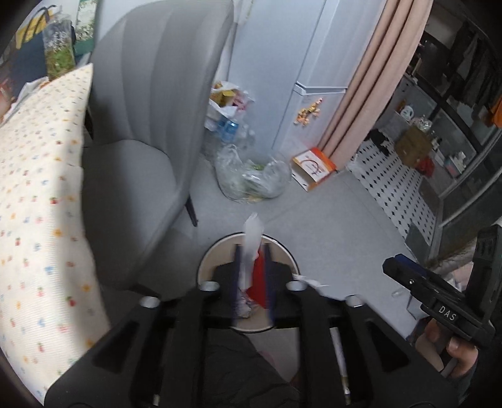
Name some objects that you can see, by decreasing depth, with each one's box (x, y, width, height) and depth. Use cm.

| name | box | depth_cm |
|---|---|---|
| cardboard box | [292, 148, 44, 43] | 111.1 |
| clear plastic bag | [215, 144, 76, 58] | 88.7 |
| round trash bin | [197, 233, 103, 100] | 46.4 |
| gray chair | [82, 0, 151, 294] | 37.4 |

